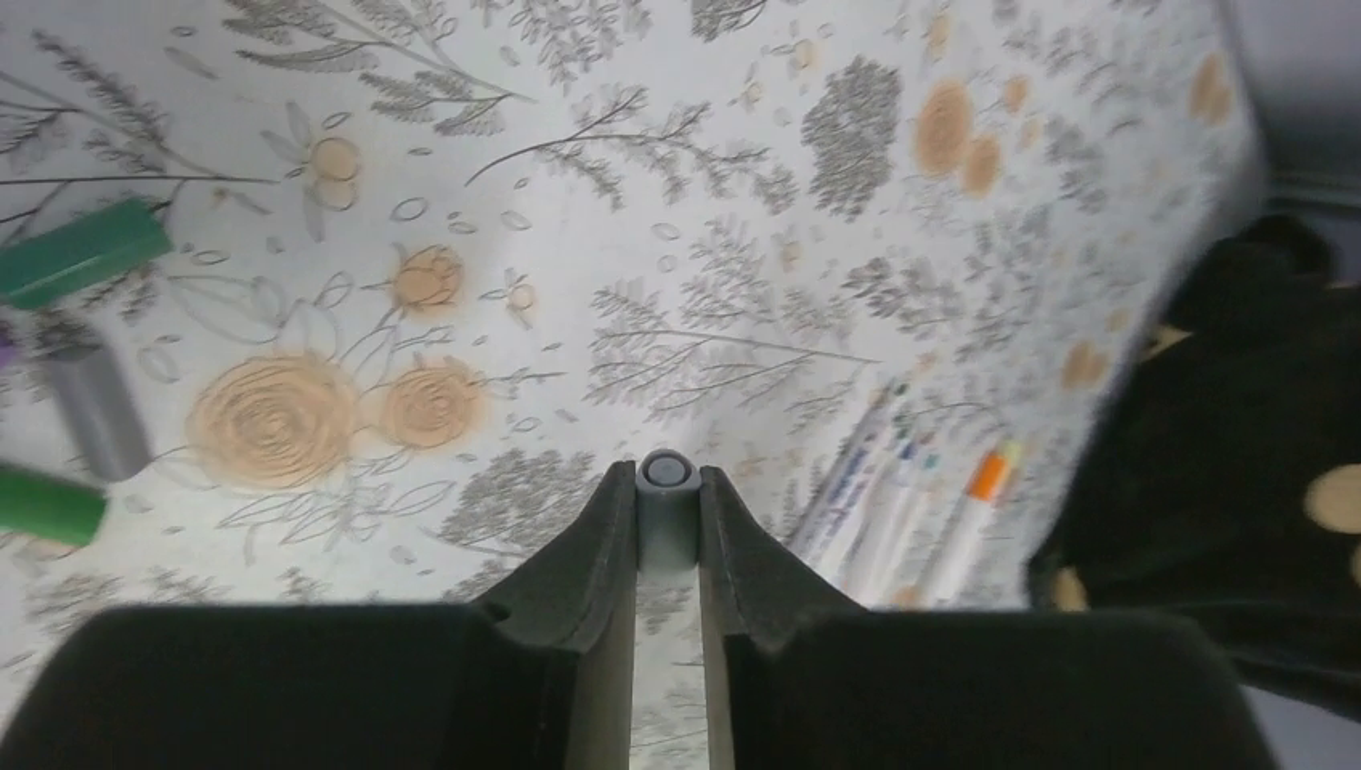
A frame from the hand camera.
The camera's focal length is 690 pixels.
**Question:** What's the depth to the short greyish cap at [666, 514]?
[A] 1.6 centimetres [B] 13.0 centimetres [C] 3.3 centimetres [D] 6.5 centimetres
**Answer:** B

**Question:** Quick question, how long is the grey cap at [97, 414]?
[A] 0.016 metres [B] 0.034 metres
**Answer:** B

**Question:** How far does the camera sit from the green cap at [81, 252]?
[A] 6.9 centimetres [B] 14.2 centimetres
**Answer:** B

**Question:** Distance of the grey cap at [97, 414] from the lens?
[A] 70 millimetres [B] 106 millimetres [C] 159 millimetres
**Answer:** C

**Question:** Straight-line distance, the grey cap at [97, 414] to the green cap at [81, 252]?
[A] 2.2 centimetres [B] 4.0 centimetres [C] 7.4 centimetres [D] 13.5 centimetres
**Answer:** B

